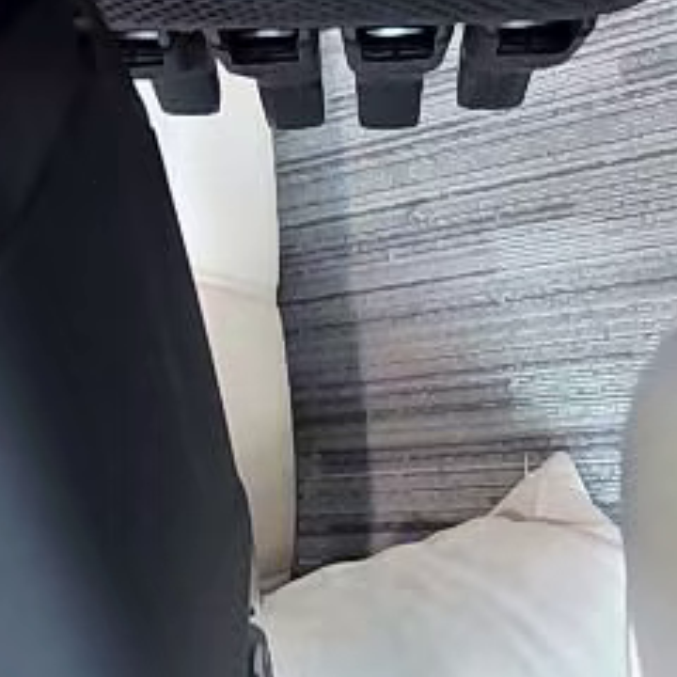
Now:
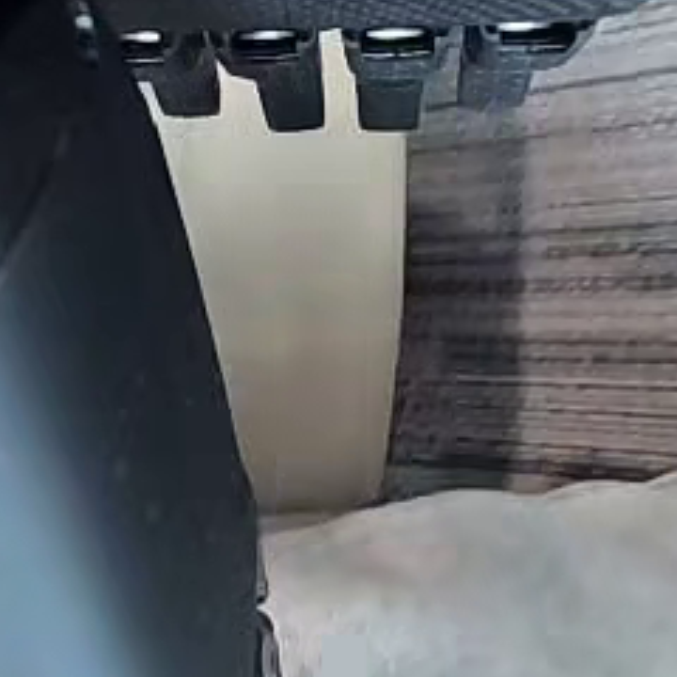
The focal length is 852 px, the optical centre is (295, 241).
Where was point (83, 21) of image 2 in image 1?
on the gripper
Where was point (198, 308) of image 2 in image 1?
on the gripper
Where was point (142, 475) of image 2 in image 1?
on the gripper
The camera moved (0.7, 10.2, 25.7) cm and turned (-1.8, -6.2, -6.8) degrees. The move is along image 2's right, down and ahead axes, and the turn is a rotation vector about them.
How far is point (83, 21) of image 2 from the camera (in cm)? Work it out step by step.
In image 1: it moves with the camera, so can't triangulate
Depth ≈ 6.4 cm
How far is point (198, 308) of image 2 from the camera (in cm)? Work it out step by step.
In image 1: it moves with the camera, so can't triangulate
Depth ≈ 7.9 cm
